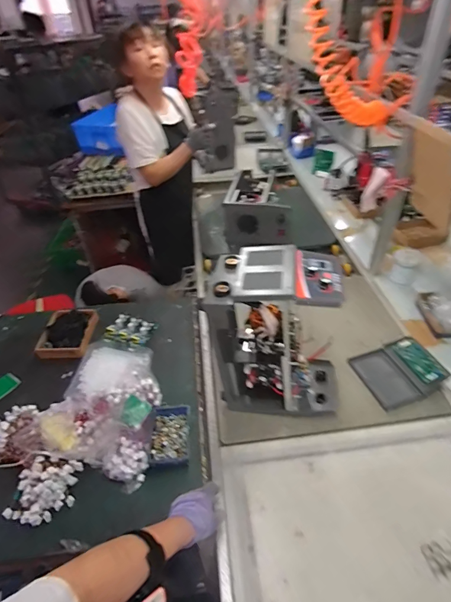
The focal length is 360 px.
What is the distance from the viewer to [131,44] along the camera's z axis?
133.4 centimetres

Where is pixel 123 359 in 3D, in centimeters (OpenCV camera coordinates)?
(-30.1, 17.2, 106.5)

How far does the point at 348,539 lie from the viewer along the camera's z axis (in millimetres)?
691

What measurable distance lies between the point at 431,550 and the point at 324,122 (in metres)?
2.480

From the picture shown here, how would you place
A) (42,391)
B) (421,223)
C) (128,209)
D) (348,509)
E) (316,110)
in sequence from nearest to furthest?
(348,509) < (42,391) < (421,223) < (128,209) < (316,110)

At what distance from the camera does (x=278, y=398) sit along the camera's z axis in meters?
0.919

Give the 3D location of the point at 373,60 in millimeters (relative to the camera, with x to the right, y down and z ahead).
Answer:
(492, -797, 1184)

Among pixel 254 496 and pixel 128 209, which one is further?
pixel 128 209

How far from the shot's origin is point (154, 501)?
2.579 feet

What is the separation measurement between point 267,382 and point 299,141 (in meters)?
1.828

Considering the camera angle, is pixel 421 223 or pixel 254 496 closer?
pixel 254 496

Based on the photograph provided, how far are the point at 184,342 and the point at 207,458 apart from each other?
0.383 meters

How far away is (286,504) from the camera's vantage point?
2.438ft

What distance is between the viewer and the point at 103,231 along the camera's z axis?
7.433 feet

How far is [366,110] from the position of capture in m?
1.117

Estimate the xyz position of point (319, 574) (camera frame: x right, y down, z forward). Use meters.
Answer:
(0.175, 0.511, 0.656)

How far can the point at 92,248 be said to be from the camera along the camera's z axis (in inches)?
95.05

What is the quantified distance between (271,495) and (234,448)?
13.4 cm

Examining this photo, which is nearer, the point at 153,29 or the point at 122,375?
the point at 122,375

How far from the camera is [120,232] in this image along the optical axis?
7.533ft

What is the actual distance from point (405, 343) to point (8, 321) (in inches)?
51.40

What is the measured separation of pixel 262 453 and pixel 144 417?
0.963 ft

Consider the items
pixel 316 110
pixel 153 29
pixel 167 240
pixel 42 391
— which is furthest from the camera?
pixel 316 110
